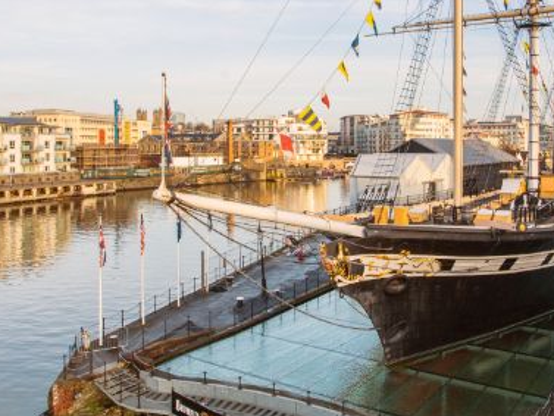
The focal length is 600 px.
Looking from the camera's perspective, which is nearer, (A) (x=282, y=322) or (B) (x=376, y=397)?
(B) (x=376, y=397)

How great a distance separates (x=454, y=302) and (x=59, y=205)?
220ft

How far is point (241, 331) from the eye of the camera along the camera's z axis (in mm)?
23155

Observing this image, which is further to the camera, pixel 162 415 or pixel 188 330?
pixel 188 330

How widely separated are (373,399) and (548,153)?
5086 centimetres

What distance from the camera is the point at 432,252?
17.4 metres

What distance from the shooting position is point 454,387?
17.9 meters

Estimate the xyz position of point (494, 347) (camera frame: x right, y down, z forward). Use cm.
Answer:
(754, 479, 2071)

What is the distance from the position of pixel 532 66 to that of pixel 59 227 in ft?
158

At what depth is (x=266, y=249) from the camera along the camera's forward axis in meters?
40.4

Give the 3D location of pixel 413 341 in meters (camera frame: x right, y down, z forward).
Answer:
(4.32, 4.15, 18.97)

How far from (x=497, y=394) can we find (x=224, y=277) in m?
15.7

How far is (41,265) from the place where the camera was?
136 ft

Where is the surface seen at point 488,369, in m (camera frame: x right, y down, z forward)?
(6.73, 5.08, 19.06)

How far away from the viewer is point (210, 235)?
173 ft

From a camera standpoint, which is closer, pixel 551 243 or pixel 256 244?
pixel 551 243

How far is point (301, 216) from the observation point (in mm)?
15331

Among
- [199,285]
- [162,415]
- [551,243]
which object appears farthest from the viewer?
[199,285]

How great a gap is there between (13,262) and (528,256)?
34469 millimetres

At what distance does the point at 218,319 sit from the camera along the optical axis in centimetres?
2390

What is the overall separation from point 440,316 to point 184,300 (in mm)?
11676

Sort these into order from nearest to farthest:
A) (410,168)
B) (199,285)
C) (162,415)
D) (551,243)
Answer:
(162,415)
(551,243)
(199,285)
(410,168)

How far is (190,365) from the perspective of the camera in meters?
20.2
